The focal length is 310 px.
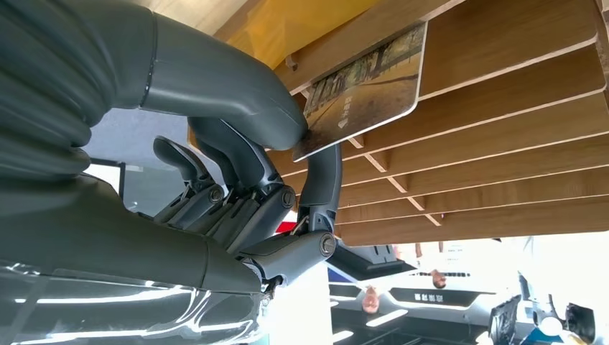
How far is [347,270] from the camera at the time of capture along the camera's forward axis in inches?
49.30

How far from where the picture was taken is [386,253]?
1414 mm

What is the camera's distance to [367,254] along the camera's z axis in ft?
4.383

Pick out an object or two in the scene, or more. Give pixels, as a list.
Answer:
- room key card (362, 89)
- card rack (503, 143)

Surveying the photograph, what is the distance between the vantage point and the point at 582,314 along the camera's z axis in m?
1.514

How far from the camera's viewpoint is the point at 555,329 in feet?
5.043
